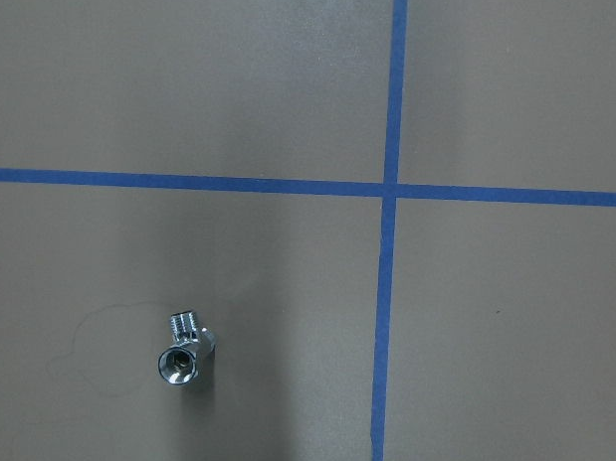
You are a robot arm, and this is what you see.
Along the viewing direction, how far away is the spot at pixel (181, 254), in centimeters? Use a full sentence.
The camera is separated from the spot at pixel (181, 254) by 34 centimeters.
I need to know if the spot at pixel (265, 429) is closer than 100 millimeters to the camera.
No
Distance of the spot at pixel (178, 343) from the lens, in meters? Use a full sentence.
From the viewpoint of this photo, the spot at pixel (178, 343) is 0.30 meters away.
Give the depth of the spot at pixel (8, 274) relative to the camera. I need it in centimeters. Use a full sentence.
The spot at pixel (8, 274) sits 34 centimeters from the camera.
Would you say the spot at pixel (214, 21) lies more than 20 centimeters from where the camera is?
Yes
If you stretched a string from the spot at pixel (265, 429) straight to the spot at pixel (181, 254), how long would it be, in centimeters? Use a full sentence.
Taking depth into account, the spot at pixel (265, 429) and the spot at pixel (181, 254) are 14 centimeters apart.
